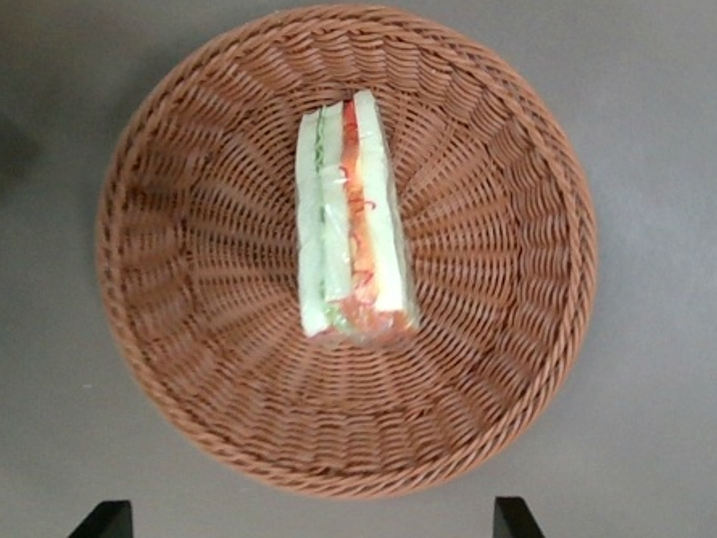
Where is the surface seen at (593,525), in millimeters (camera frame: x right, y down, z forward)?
(170, 186, 441)

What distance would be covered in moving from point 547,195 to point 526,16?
116mm

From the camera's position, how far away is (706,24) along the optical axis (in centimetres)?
36.9

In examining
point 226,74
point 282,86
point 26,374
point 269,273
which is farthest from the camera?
point 26,374

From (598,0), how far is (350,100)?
16.6cm

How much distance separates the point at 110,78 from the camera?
1.364 ft

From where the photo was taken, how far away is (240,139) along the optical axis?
40.4 cm

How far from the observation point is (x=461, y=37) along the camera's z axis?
0.335 metres

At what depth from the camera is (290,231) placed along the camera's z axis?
404mm

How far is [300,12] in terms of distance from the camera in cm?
34.2

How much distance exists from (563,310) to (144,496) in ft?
1.092

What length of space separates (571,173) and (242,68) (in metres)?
0.197

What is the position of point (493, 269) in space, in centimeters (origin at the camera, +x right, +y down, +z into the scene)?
(8.8, 0.0, 39.8)

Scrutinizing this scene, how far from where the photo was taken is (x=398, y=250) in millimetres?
311

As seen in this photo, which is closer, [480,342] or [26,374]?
[480,342]

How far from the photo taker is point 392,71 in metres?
0.370

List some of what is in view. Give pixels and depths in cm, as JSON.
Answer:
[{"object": "basket", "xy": [511, 335], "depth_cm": 40.0}, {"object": "sandwich", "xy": [352, 224], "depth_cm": 31.3}]
